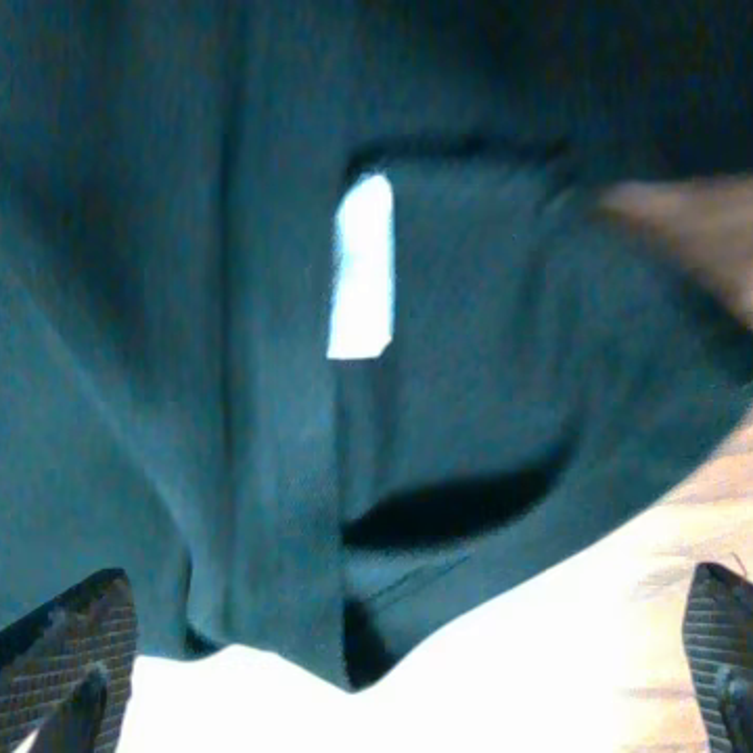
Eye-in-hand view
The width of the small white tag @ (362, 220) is 0.012 metres.
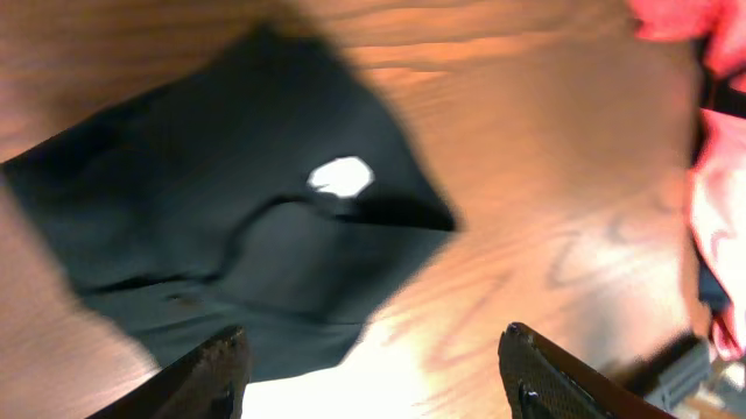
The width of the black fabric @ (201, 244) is 0.219 metres.
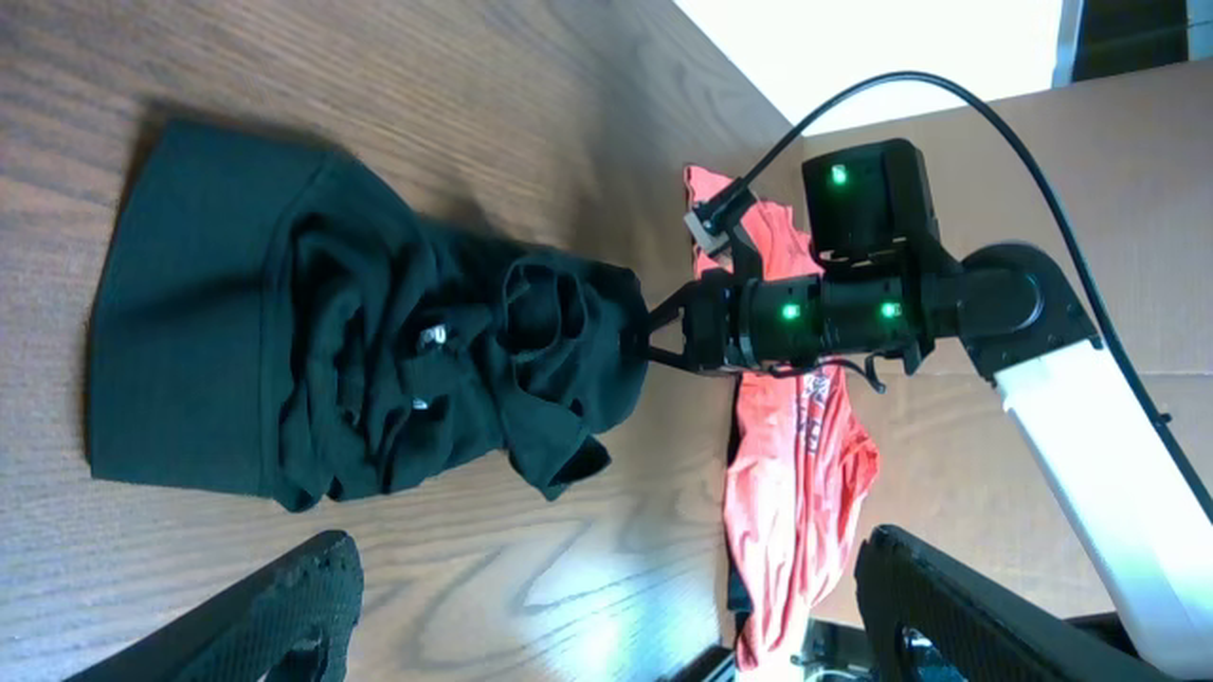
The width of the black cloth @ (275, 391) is 0.167 metres.
